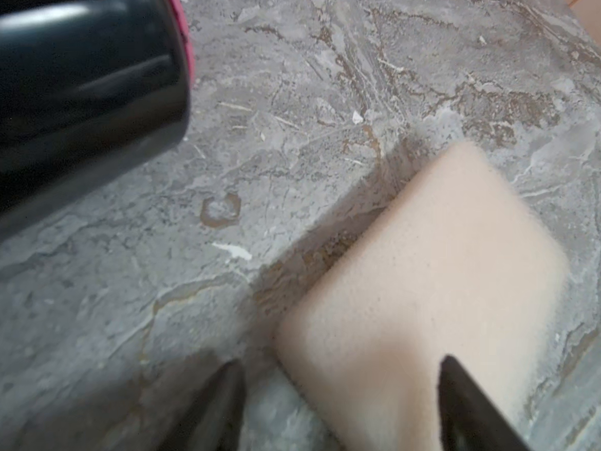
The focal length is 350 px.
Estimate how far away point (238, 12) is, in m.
0.147
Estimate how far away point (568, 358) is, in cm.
16.8
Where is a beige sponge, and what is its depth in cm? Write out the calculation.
Pixel: (449, 280)
Opposite edges: (358, 239), (511, 409)
Size in pixels = sqrt((511 - 358)**2 + (409 - 239)**2) = 229 px
Physical size ~ 6.9 cm
Depth = focal length * physical size / size in pixels = 350 * 6.9 / 229 = 10.5 cm
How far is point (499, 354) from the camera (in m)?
0.113
